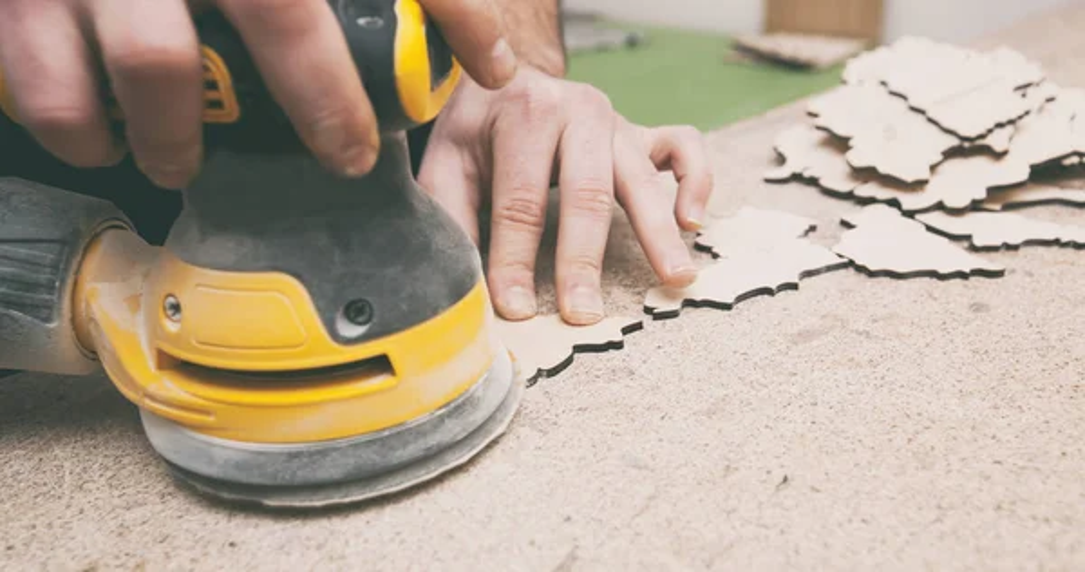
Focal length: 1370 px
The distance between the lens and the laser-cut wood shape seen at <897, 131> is sixty-seven centimetres.
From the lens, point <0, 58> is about thirty-nine centimetres away.
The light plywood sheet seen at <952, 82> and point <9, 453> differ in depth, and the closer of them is point <9, 453>.
